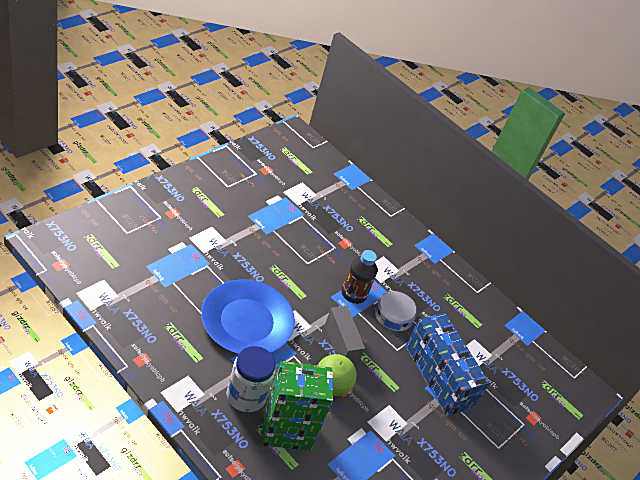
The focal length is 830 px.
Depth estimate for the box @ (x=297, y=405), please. ~1.38 meters
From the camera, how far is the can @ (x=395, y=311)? ~1.72 meters
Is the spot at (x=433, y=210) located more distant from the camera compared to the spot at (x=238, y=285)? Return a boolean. True
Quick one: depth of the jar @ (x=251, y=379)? ~1.44 meters
